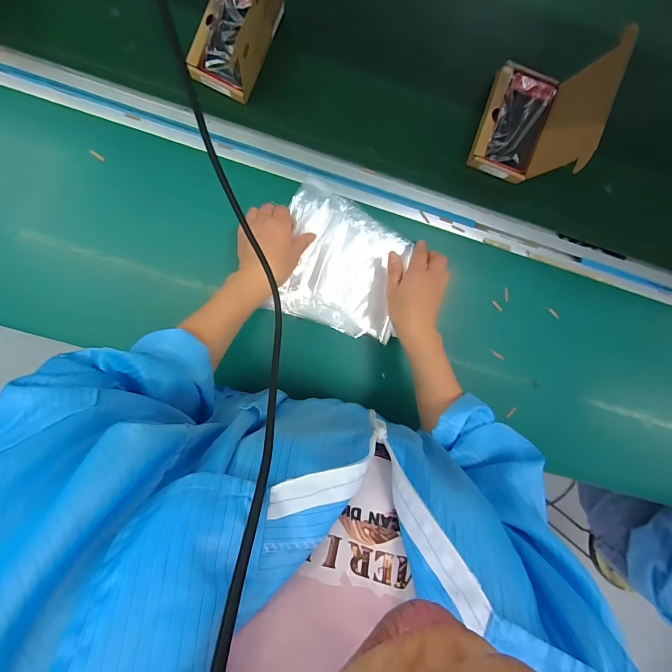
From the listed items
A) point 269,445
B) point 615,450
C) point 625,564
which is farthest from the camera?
point 625,564

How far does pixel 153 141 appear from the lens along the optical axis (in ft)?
1.542

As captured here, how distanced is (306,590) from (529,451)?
0.287 metres

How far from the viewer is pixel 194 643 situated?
13.3 cm

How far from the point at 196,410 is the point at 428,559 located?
0.762ft

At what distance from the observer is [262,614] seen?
17.0cm

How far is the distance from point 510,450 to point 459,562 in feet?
0.718

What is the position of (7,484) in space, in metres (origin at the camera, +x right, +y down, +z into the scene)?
(-0.160, 0.072, 0.174)

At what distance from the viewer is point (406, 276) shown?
0.452 meters

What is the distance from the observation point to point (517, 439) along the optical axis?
382 mm

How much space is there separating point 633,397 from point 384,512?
2.684ft

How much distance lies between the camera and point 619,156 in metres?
0.865

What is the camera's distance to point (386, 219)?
519 millimetres

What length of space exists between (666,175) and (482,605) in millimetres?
1013

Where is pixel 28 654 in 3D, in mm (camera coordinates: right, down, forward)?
(-108, 112, 126)

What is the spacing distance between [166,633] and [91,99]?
0.581 m

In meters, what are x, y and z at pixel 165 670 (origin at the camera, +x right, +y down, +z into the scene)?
(-0.060, 0.117, 0.126)

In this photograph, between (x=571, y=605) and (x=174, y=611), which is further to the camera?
(x=571, y=605)

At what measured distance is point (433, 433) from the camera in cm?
36.5

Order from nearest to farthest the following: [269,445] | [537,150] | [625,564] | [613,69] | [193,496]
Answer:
[193,496] → [269,445] → [613,69] → [537,150] → [625,564]

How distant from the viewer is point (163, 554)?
157 millimetres

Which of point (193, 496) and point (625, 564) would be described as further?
point (625, 564)
